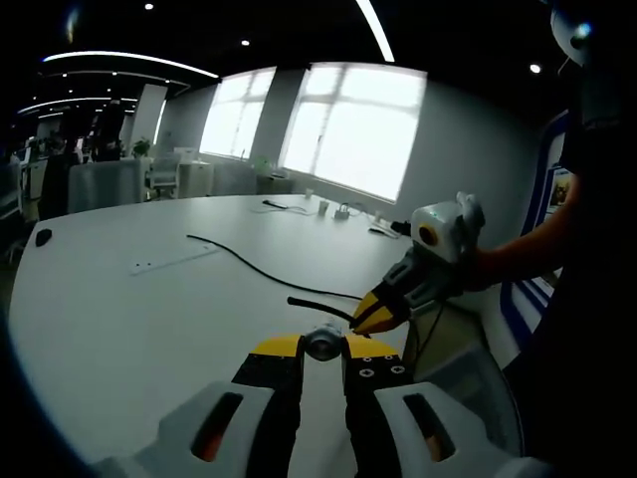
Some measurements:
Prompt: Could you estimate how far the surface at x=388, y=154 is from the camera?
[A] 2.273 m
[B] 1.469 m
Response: [A] 2.273 m

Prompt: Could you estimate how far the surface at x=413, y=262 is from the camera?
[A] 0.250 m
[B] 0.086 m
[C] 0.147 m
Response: [A] 0.250 m

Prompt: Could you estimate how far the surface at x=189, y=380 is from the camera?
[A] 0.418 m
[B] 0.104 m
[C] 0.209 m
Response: [C] 0.209 m

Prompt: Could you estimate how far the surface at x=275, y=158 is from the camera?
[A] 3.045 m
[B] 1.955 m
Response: [A] 3.045 m

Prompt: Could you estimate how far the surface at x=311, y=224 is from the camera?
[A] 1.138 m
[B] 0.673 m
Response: [A] 1.138 m

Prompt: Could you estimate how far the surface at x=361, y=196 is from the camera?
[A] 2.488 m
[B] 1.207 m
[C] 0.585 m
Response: [A] 2.488 m

